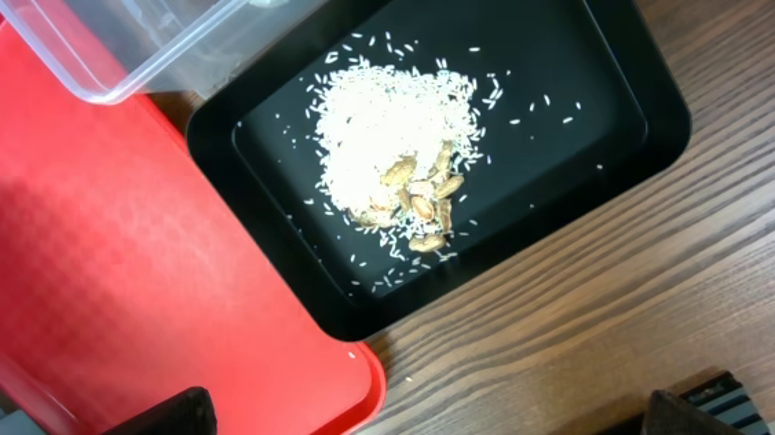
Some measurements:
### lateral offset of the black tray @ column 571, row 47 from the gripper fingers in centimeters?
right: 9.0

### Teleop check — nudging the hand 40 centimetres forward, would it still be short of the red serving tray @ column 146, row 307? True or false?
False.

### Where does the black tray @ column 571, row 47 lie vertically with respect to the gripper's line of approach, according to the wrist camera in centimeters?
up: 6.9

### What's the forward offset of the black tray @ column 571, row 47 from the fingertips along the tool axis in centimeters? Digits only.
23.8

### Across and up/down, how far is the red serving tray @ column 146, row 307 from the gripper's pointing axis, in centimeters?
left: 23.7, down: 12.9

